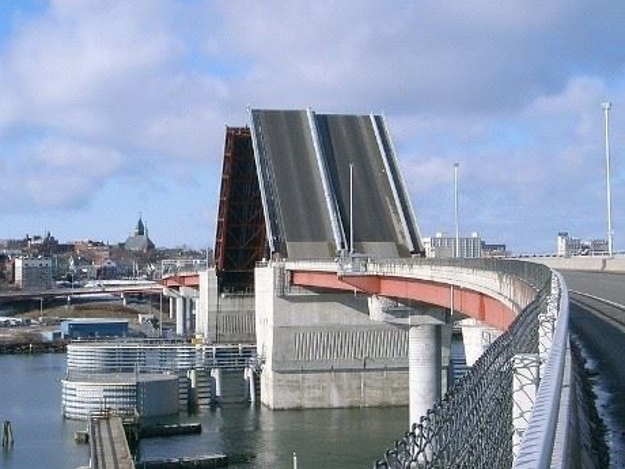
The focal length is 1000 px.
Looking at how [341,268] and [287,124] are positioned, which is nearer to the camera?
[341,268]

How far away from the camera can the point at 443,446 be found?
3.80 metres

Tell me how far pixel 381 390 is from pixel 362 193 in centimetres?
867

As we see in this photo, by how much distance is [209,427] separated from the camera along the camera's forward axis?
36.5m

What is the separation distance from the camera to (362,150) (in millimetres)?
43563

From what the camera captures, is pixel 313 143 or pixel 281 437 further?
pixel 313 143

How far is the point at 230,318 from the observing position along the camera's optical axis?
50.8 metres

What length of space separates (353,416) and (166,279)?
131 ft

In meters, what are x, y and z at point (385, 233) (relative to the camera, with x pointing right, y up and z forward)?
(3.15, 0.06, 43.57)

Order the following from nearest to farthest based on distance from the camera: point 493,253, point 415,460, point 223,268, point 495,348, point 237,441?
point 415,460
point 495,348
point 237,441
point 223,268
point 493,253

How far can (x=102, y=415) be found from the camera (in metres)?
34.0

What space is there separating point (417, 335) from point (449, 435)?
87.4 feet

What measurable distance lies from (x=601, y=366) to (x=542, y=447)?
731cm

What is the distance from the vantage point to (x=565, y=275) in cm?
3335

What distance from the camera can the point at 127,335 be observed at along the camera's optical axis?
221 feet

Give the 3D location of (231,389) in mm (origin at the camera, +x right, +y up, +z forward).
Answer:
(-3462, -6632, 42894)

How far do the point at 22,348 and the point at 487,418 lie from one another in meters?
71.8

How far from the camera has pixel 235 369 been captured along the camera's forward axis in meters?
43.1

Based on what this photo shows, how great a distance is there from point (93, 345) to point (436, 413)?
43016mm

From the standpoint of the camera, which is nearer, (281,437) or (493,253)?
(281,437)

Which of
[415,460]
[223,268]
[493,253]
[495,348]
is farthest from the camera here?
[493,253]

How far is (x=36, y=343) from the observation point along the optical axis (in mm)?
74498

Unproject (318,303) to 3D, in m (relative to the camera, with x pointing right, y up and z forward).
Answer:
(0.25, -2.85, 41.32)
